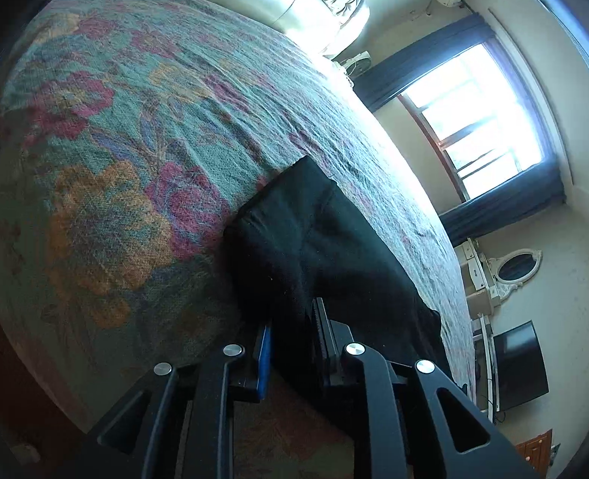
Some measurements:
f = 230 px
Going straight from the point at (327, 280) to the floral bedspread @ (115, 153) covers 6.8 in.
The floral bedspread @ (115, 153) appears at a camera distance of 3.8 in.
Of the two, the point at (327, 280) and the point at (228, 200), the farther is the point at (327, 280).
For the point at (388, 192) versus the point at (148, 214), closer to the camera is the point at (148, 214).
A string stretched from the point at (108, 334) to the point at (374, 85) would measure 122.0 in.
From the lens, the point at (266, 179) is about 7.5 in away.
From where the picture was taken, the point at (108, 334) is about 2.6 in away.
